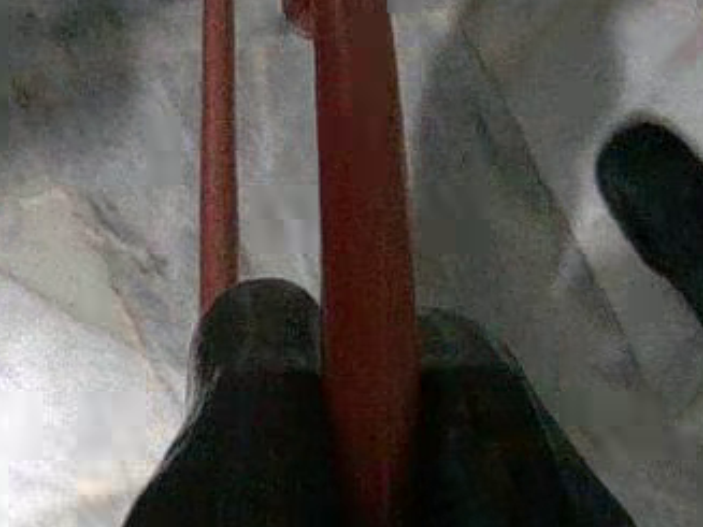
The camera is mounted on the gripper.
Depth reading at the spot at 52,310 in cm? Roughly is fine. 62
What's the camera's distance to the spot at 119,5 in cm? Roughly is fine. 61
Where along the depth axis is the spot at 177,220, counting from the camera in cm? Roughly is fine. 62
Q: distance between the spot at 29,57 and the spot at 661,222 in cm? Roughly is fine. 46
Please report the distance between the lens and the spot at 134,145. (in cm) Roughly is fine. 62
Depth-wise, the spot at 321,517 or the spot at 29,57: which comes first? spot at 321,517
